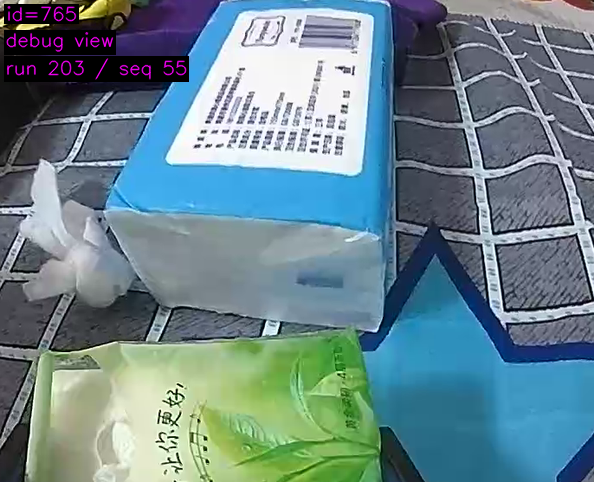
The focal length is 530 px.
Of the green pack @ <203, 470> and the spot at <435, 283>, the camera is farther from the spot at <435, 283>.
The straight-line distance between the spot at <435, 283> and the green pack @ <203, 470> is 13 cm.
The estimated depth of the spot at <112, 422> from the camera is 10 cm.
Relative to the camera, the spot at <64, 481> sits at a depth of 9 cm.
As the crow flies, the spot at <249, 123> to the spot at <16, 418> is 14 cm.
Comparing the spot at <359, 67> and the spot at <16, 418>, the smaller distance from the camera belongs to the spot at <16, 418>.
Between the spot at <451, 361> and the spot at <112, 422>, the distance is 12 cm.
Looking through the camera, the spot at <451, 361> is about 18 cm away.
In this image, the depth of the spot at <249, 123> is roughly 18 cm.
